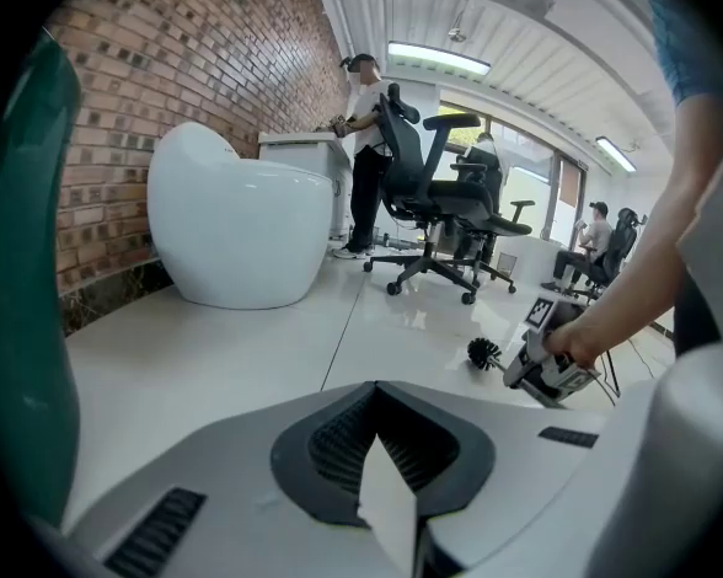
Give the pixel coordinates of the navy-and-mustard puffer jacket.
Not in view.
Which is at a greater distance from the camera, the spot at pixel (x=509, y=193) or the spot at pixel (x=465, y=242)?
The spot at pixel (x=509, y=193).
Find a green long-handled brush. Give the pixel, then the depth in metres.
Not visible.
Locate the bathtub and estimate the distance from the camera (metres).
(x=239, y=217), 0.43 metres
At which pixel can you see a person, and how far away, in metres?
(x=367, y=150), 1.17 metres
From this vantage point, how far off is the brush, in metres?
0.41 metres.
